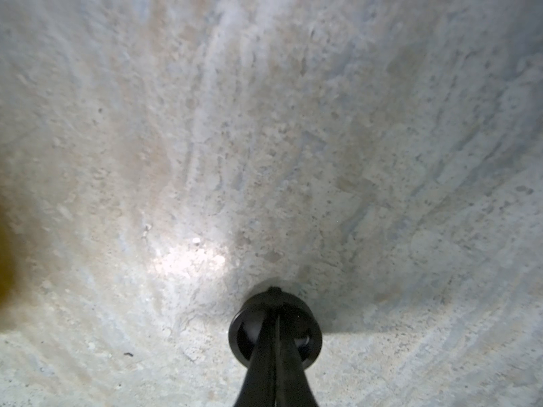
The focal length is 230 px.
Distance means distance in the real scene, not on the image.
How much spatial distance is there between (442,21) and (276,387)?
0.106m

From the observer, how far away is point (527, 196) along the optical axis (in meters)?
0.077

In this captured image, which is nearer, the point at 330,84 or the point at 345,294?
the point at 330,84

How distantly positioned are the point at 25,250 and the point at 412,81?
6.04 inches

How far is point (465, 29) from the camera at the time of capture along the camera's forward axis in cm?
6.3

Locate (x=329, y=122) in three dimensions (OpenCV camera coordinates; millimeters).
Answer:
(18, -24, 73)

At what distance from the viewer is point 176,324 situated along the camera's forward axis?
0.331 feet

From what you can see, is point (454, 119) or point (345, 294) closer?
point (454, 119)

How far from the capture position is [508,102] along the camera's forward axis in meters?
0.069

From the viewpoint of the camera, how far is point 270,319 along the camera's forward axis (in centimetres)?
9.0

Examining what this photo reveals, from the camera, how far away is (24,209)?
8.7cm

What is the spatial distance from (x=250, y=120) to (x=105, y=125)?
49mm

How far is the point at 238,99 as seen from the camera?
0.071 meters

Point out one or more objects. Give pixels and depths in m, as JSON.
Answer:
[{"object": "black round plug", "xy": [242, 335], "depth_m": 0.096}]

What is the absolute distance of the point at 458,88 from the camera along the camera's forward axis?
0.068 metres

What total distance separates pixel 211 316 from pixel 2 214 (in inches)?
3.51

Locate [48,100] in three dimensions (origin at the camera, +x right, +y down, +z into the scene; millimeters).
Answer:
(-73, -32, 74)
